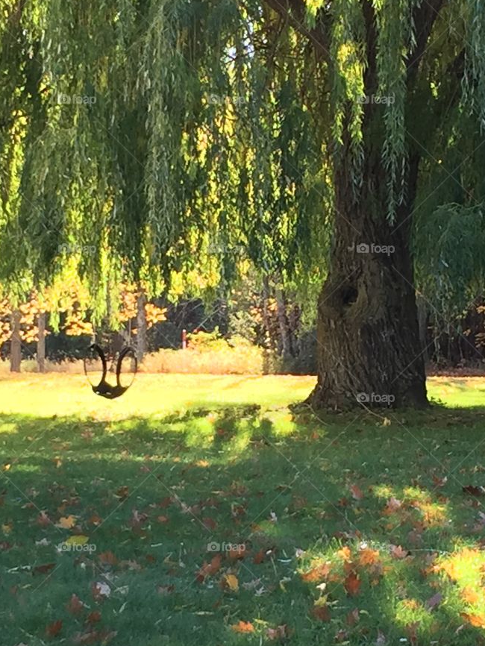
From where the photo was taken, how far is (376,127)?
9995mm

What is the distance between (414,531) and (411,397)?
18.1 feet

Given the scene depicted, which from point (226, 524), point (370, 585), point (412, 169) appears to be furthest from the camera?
point (412, 169)

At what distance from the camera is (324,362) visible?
11014mm

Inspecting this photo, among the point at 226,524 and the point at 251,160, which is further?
the point at 251,160

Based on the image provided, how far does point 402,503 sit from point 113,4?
4781 mm

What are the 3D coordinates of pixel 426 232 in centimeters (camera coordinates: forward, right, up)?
(910, 183, 90)

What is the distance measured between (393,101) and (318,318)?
3.66 m

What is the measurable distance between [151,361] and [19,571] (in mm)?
19995

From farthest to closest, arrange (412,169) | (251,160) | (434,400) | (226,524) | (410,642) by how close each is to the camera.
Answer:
(434,400)
(412,169)
(251,160)
(226,524)
(410,642)

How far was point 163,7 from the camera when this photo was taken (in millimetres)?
7495

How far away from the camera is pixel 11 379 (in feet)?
67.9

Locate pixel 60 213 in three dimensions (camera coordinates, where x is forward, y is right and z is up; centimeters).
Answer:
(837, -169, 102)

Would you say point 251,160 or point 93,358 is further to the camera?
point 93,358

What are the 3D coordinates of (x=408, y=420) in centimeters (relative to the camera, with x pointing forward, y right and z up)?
(1036, 190, -112)

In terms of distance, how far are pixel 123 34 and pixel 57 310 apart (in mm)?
5376

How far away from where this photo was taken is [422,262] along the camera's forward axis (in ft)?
30.8

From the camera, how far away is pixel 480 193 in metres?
9.18

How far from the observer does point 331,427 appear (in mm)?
10029

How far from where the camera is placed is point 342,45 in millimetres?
8022

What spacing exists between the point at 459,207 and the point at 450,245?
634 mm

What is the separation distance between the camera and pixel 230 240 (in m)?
8.71

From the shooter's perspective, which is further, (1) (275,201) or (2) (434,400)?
(2) (434,400)
